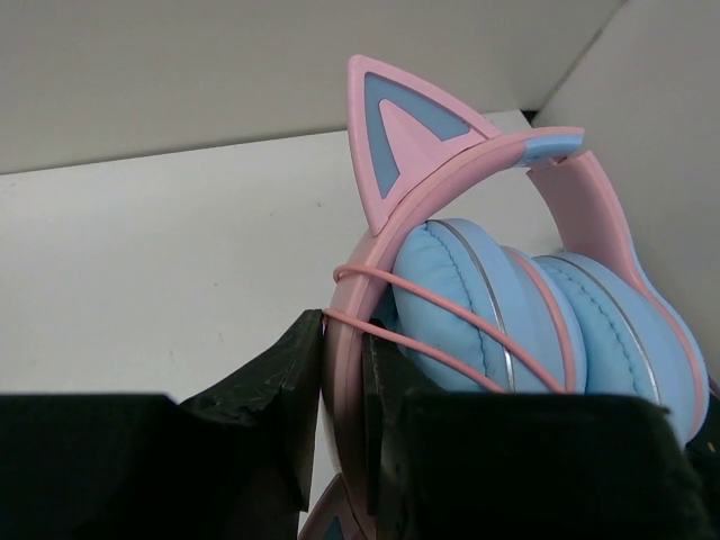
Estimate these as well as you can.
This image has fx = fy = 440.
how far is it the blue ear cups at (484, 304) to the spot at pixel (424, 225)

3.0cm

Could you check if the blue ear cups at (484, 304) is closer to the camera than 20cm? True or false?

true

Report the depth value at the spot at pixel (171, 201).

65.9cm

